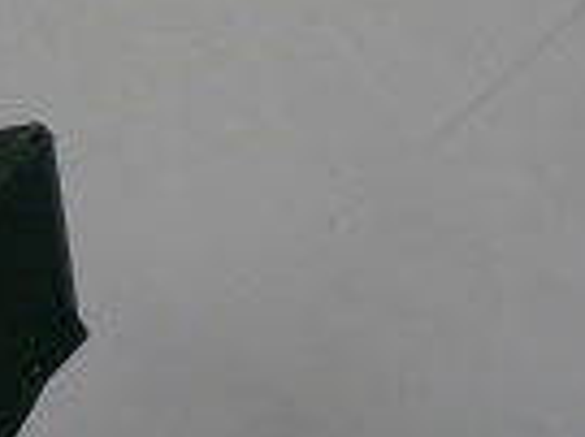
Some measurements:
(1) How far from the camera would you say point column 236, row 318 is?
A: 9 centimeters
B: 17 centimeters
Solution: B
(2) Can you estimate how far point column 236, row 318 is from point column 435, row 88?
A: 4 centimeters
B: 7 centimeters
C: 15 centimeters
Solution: B
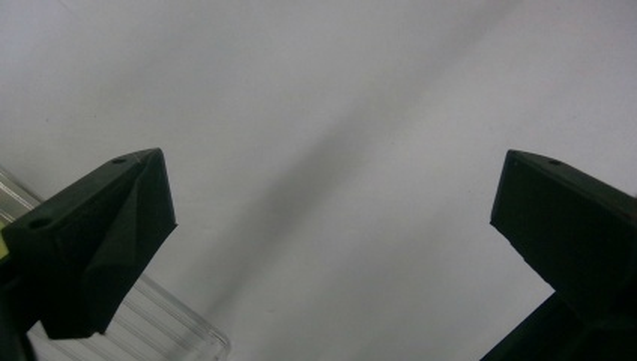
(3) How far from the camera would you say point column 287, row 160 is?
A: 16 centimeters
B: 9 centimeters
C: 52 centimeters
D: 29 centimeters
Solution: A
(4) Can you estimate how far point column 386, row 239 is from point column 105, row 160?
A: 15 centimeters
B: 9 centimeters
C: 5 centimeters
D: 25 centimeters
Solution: A
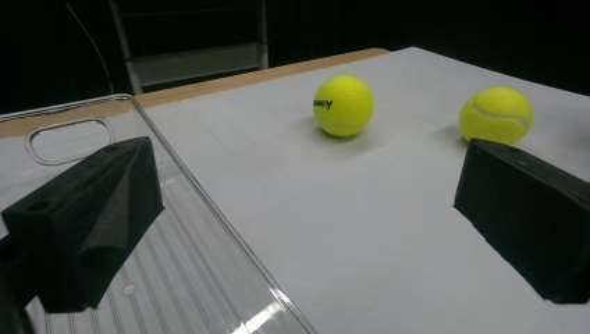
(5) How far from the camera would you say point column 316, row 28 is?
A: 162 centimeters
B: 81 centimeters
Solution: A
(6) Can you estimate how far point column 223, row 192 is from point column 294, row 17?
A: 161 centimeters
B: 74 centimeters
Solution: A
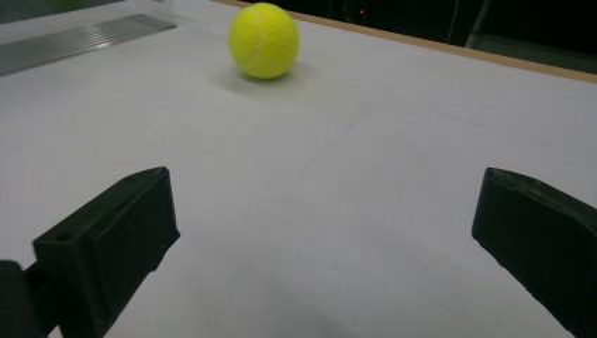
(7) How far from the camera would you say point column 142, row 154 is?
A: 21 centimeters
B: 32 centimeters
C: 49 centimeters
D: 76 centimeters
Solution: A
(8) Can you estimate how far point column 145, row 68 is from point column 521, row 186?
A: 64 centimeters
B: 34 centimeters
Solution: B
